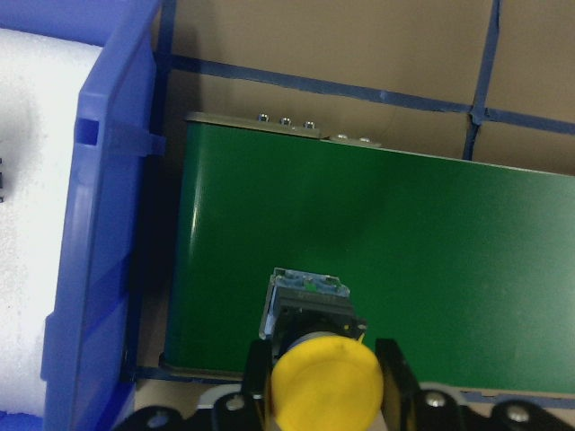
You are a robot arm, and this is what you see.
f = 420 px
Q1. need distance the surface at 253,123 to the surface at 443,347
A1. The direct distance between the surface at 253,123 and the surface at 443,347 works out to 0.187m.

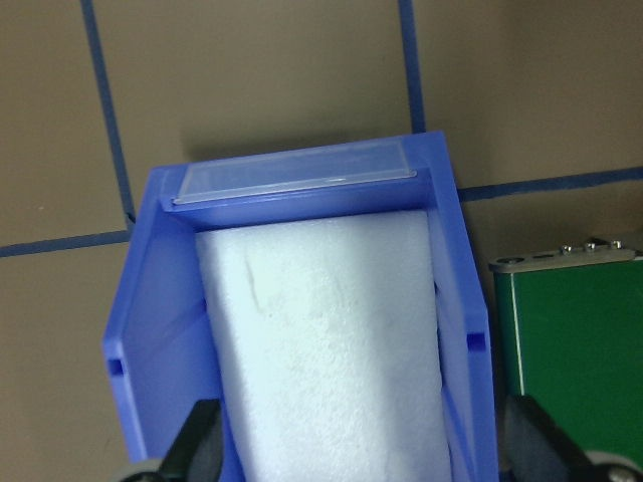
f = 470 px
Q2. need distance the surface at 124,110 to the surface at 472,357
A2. The direct distance between the surface at 124,110 and the surface at 472,357 works out to 0.315m.

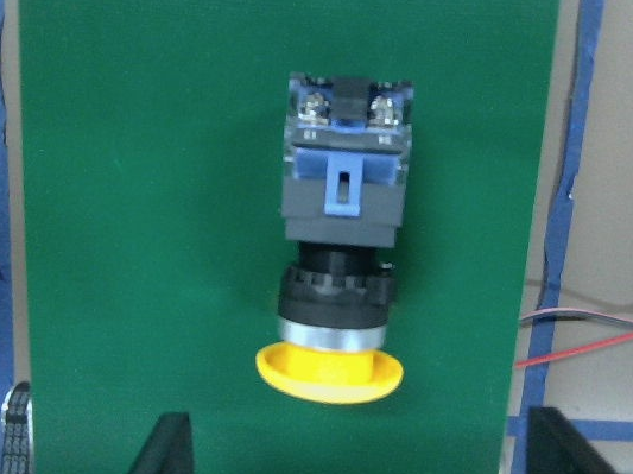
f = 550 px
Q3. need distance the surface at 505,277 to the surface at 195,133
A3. The direct distance between the surface at 505,277 and the surface at 195,133 works out to 0.099m.

